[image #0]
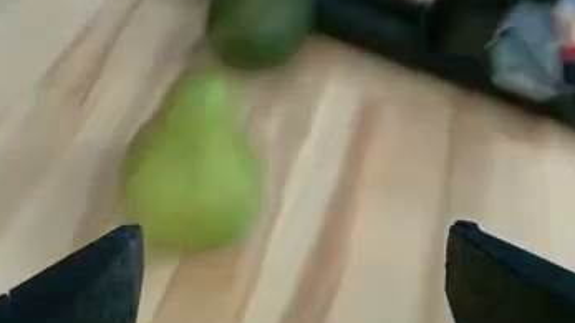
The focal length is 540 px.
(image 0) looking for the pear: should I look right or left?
Left
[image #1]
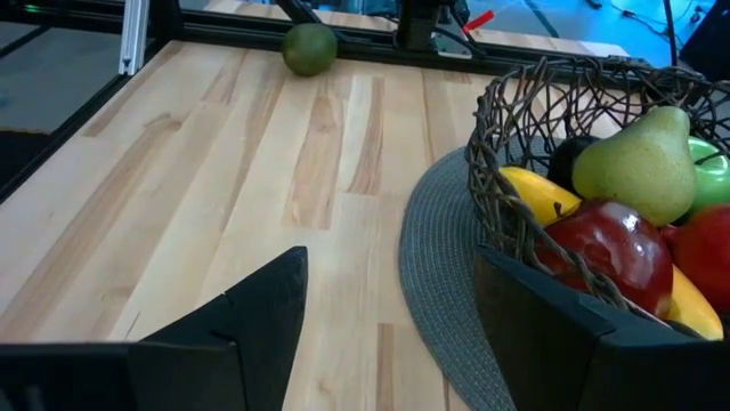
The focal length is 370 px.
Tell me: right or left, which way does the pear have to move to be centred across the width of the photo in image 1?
Left
